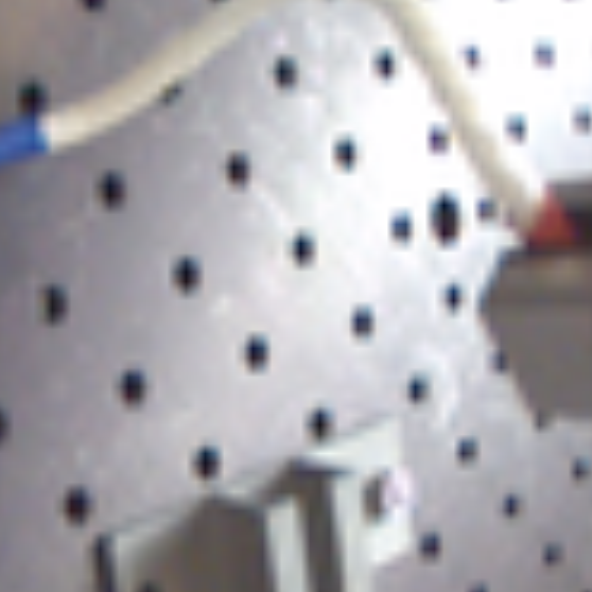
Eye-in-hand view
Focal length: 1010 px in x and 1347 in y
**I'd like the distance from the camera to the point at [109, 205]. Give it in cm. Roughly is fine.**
24 cm from the camera.

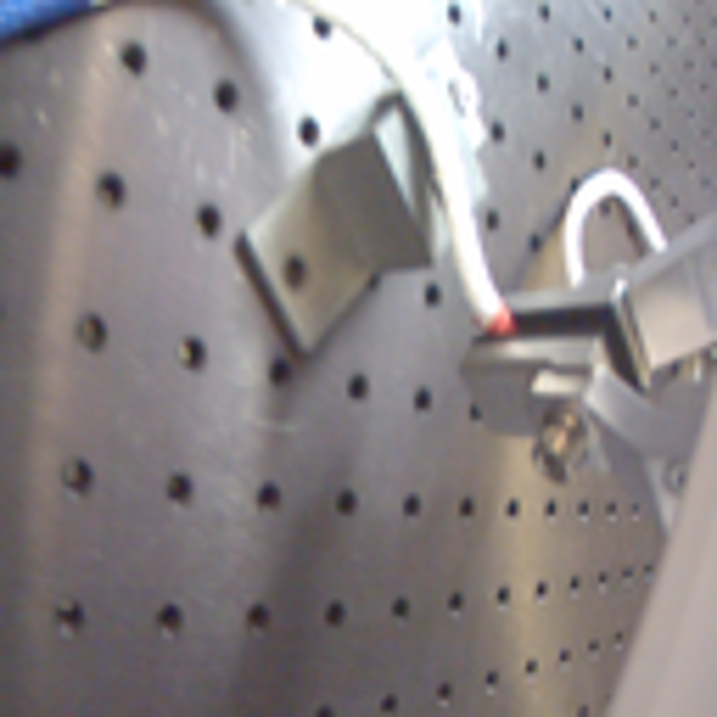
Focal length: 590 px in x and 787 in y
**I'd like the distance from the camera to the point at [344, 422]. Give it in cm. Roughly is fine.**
17 cm from the camera.

